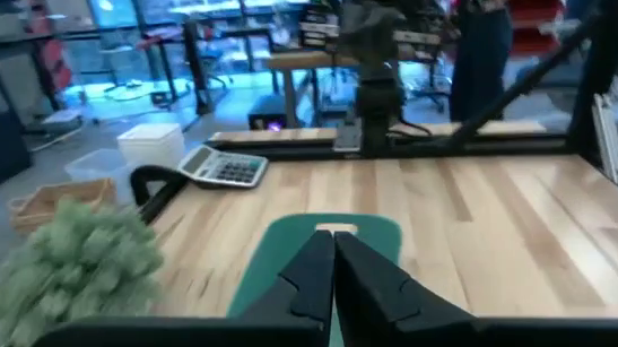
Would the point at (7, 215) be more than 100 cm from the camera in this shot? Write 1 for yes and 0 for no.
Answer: 1
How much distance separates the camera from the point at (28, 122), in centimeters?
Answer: 373.1 cm.
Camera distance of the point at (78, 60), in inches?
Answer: 173.5 in.
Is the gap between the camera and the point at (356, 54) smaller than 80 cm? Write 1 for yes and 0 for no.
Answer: 1
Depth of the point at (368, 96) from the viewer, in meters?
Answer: 0.669 m.
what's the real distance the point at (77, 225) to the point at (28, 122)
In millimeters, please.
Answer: 4370 mm.
